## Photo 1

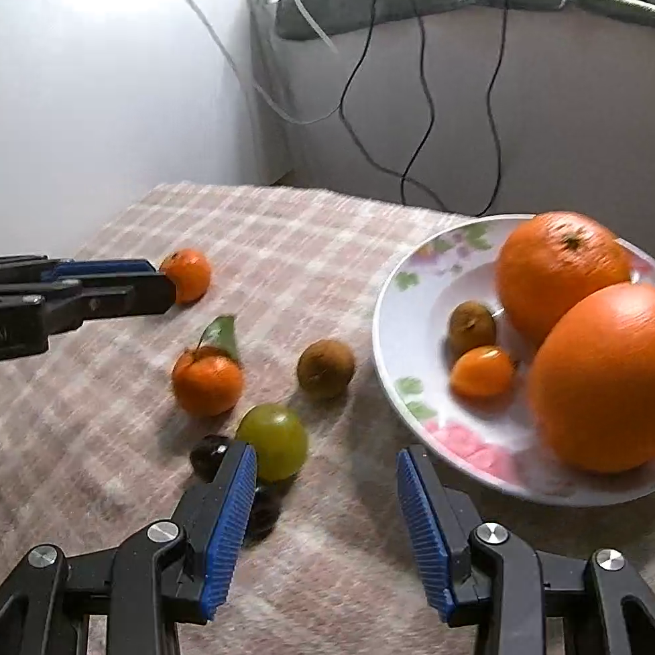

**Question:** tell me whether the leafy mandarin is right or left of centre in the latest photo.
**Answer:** left

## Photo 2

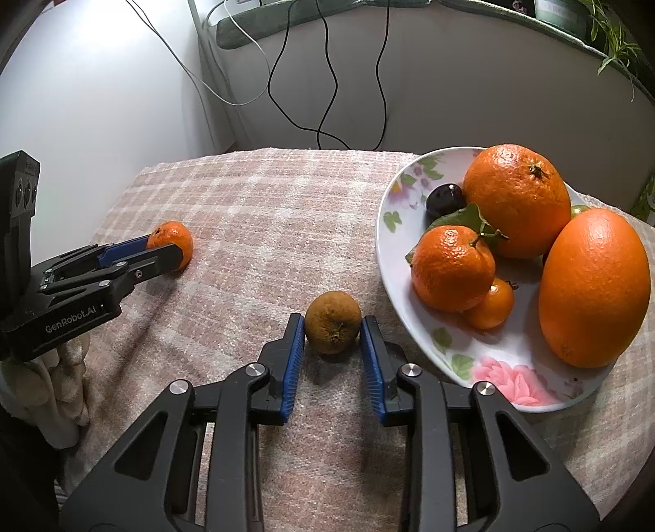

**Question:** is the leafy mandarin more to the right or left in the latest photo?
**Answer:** right

